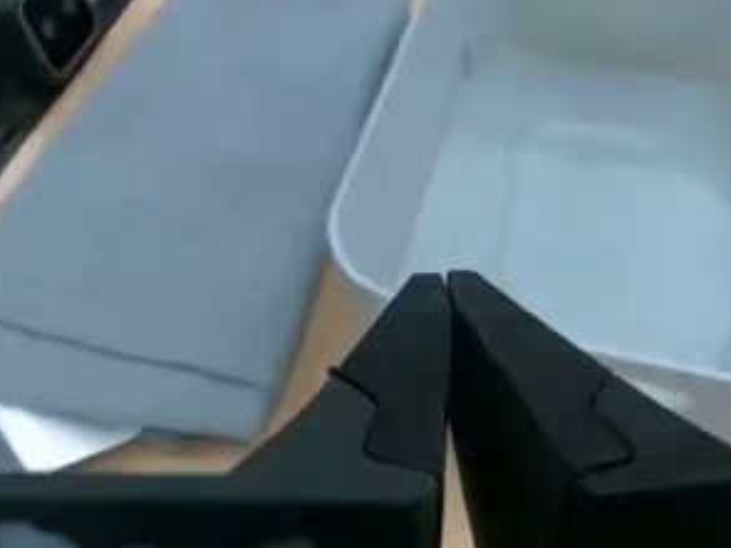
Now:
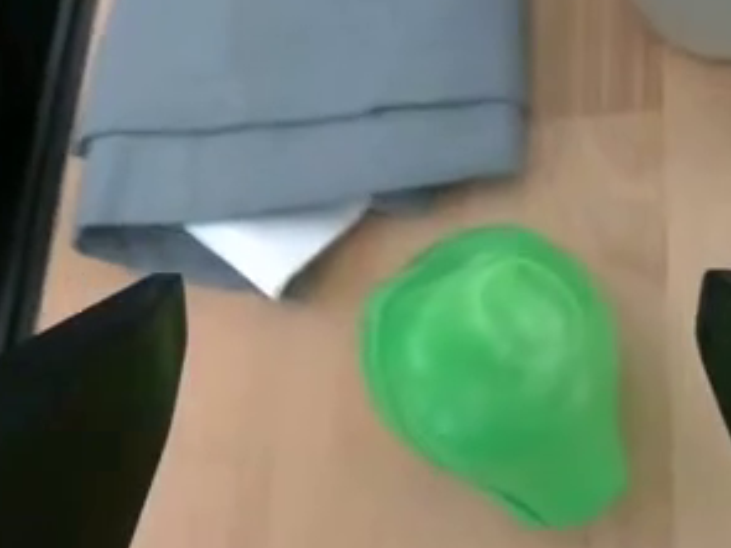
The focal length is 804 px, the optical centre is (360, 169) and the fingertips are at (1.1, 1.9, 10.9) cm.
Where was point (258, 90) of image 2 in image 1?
[90, 317]
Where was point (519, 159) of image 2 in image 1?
[257, 435]
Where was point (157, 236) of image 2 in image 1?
out of view
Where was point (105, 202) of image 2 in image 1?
out of view
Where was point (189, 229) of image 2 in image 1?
out of view
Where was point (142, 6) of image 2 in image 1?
[24, 220]
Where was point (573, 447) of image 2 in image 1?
out of view
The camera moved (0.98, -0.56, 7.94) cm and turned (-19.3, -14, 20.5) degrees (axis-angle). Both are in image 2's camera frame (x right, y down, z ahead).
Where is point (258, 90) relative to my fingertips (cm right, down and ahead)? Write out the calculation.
Match in image 1: (90, 317)
Lens distortion: small
Without the rotation = (90, 317) rotated by (19.3, 14, -20.5) degrees = (313, 94)
Shift in x = 313 − 258 = 55 px
Pixels from centre = 313 − 360 = -47 px
Depth = (focal length × move right − pixels from centre × move ahead) ÷ shift = (804 × 0.98 − (-47) × 7.94) ÷ 55 = (787.92 − (-373.18)) ÷ 55 = 1161.1 ÷ 55 = 21.1 cm
Right of the camera = (x − centre x) × depth ÷ focal length = (258 − 360) × 21.1 ÷ 804 = -2.7 cm
Down from the camera = (y − centre y) × depth ÷ focal length = (90 − 169) × 21.1 ÷ 804 = -2.1 cm
From the fingertips = (right, down, depth) − fingertips = (-2.7, -2.1, 21.1) − (1.1, 1.9, 10.9) = (-3.8, -4.0, 10.2) cm
Between the fingers? no
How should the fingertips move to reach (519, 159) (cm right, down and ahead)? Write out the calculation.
Match in image 1: (257, 435)
Lens distortion: small
Without the rotation = (257, 435) rotated by (19.3, 14, -20.5) degrees = (501, 144)
Shift in x = 501 − 519 = -18 px
Pixels from centre = 501 − 360 = 141 px
Depth = (focal length × move right − pixels from centre × move ahead) ÷ shift = (804 × 0.98 − 141 × 7.94) ÷ (-18) = (787.92 − 1119.54) ÷ (-18) = -331.62 ÷ (-18) = 18.4 cm
Right of the camera = (x − centre x) × depth ÷ focal length = (519 − 360) × 18.4 ÷ 804 = 3.6 cm
Down from the camera = (y − centre y) × depth ÷ focal length = (159 − 169) × 18.4 ÷ 804 = -0.2 cm
From the fingertips = (right, down, depth) − fingertips = (3.6, -0.2, 18.4) − (1.1, 1.9, 10.9) = (2.5, -2.1, 7.5) cm
Between the fingers? no
